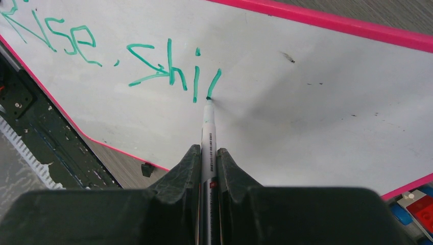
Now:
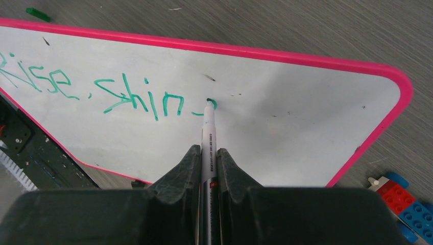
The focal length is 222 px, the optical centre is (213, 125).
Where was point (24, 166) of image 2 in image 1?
[23, 133]
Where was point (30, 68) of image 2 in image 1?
[47, 20]
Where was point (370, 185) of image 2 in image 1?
[401, 197]
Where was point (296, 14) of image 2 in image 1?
out of view
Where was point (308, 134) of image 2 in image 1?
[387, 141]
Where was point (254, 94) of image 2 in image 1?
[341, 85]
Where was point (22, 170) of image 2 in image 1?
[20, 138]
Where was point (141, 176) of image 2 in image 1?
[152, 159]
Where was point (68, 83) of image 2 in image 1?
[92, 44]
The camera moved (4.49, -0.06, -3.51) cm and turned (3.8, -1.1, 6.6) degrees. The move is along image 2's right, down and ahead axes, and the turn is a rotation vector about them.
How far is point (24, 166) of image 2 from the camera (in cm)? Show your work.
Same point in image 1: (23, 133)
Lens distortion: small
With the camera's turn undone = (23, 133) rotated by (-3.8, 1.1, -6.6) degrees = (32, 169)
Shift in x = 32 - 24 = 8 px, too small to triangulate
Depth by eye ≈ 48.7 cm
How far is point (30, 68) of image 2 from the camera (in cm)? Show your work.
Same point in image 1: (47, 20)
Lens distortion: small
With the camera's turn undone = (47, 20) rotated by (-3.8, 1.1, -6.6) degrees = (48, 57)
Shift in x = 48 - 30 = 18 px
Pixels from centre = 48 - 213 = -165 px
Depth = (focal length * move right - pixels from centre * move ahead) / shift = (222 * 4.49 - (-165) * (-3.51)) / 18 = (996.78 - 579.15) / 18 = 417.63 / 18 = 23.2 cm
